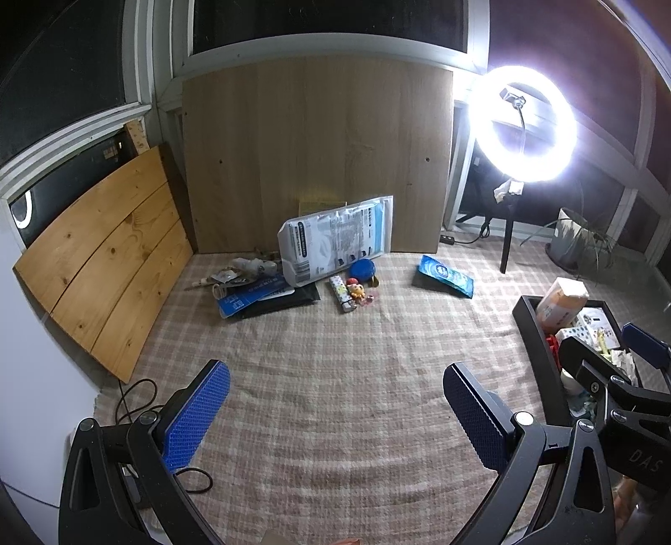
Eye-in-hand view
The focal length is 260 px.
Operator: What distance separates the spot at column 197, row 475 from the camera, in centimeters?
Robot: 22.5
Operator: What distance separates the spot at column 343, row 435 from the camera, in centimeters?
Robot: 28.3
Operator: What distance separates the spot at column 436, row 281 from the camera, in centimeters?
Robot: 48.6
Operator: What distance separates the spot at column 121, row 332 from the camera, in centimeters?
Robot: 31.2
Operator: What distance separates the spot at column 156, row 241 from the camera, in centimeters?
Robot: 42.3
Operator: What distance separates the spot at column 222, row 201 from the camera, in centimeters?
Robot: 48.7
